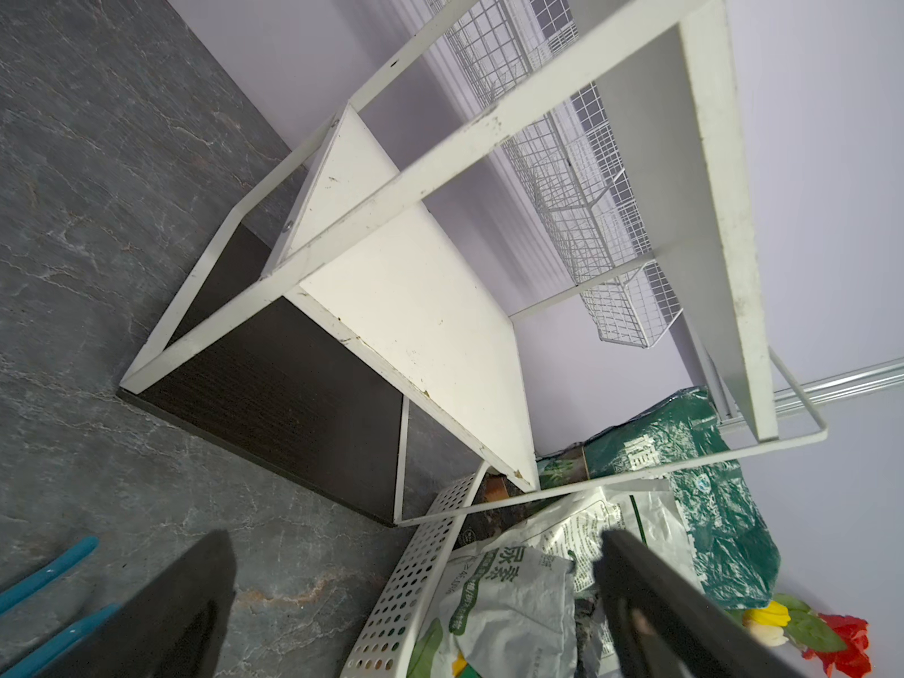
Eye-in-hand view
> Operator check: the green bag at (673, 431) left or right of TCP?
right
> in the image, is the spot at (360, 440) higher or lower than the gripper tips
Higher
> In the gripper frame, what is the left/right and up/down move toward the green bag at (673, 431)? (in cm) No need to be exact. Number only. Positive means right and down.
(29, 19)
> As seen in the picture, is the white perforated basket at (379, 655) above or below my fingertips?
Below
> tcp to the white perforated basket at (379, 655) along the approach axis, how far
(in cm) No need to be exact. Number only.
9
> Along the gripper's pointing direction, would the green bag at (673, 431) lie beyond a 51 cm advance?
No
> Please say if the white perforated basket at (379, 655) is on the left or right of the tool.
left
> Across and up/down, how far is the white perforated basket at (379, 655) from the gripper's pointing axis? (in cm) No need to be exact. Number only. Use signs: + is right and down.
(-2, 25)
